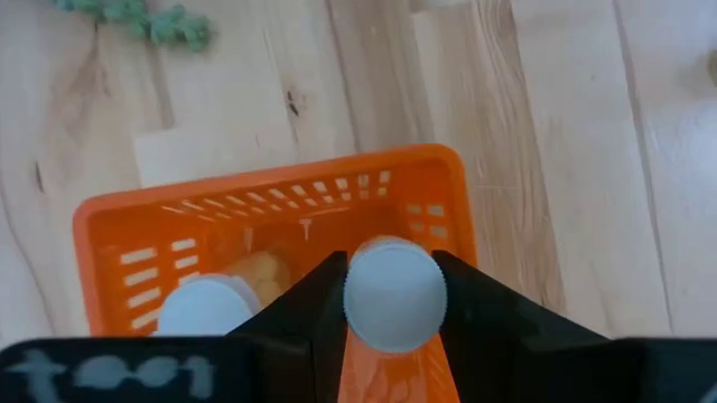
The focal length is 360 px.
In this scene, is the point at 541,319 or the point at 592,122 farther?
the point at 592,122

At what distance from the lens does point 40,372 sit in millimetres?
35

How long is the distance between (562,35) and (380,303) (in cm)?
14.8

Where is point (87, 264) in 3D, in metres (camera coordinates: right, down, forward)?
(-0.079, 0.017, 0.103)

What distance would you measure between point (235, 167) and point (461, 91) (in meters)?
0.10

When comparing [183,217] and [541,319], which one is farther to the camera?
[183,217]

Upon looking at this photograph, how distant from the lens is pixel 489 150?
0.521ft

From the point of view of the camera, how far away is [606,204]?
159 millimetres

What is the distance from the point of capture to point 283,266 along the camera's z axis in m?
0.15

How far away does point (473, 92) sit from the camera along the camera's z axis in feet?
0.52

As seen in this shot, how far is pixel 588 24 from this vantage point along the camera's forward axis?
0.16 meters

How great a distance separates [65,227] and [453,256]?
168 mm

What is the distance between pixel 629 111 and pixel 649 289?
80 mm

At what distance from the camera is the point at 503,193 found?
159 mm

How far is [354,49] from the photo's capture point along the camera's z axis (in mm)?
158

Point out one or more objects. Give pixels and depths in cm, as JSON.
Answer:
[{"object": "round white cap", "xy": [392, 293], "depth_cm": 8.7}]

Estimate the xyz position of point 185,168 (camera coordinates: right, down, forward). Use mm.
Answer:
(-77, -16, 159)

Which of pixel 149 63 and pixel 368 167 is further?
pixel 149 63
